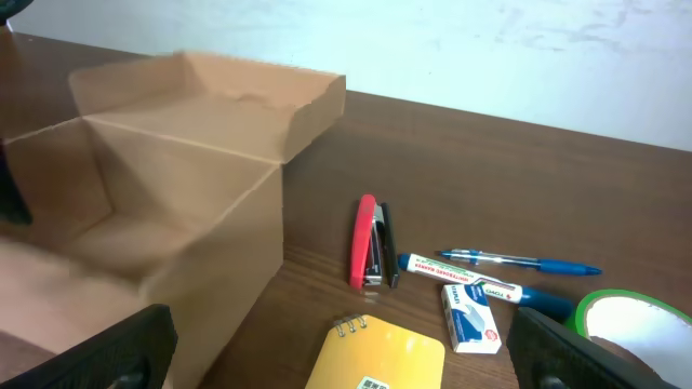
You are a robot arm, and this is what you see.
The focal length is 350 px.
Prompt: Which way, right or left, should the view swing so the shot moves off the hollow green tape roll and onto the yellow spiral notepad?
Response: left

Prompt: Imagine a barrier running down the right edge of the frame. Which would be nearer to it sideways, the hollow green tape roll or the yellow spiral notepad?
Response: the hollow green tape roll

